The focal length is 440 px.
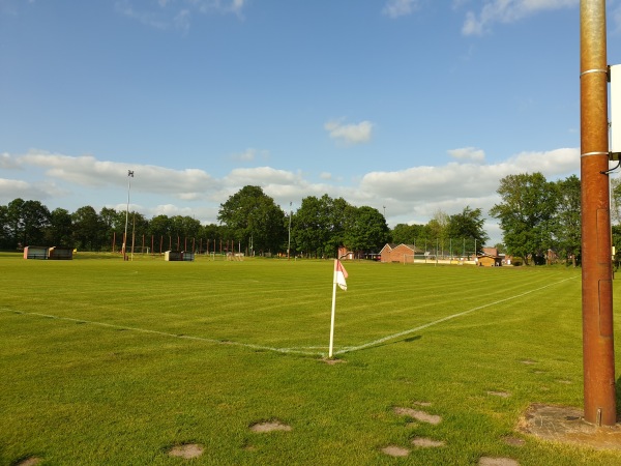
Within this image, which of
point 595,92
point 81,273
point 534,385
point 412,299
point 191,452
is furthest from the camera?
point 81,273

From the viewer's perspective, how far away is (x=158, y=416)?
4.79m

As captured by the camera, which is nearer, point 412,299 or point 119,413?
point 119,413

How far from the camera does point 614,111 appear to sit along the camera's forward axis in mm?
4816

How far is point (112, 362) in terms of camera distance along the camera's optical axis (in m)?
7.10

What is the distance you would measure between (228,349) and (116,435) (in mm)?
3943

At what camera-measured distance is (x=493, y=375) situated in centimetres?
697

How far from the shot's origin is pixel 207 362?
720 centimetres

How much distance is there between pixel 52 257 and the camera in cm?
6844

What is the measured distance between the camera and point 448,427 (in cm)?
469

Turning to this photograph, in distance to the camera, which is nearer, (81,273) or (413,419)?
(413,419)

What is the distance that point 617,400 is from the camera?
582 centimetres

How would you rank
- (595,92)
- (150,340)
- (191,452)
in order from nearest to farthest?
(191,452) < (595,92) < (150,340)

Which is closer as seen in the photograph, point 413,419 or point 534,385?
point 413,419

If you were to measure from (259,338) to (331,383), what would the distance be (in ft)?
11.6

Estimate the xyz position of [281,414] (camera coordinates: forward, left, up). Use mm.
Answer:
(4918, 329, -2027)

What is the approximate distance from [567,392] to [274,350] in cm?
474

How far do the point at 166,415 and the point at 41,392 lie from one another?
6.16ft

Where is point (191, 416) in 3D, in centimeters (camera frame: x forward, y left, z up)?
(480, 129, -200)

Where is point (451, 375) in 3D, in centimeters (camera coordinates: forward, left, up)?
(686, -220, -221)

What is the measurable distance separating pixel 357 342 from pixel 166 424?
5429mm

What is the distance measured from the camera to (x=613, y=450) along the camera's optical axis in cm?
418

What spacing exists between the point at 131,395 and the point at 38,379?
160cm
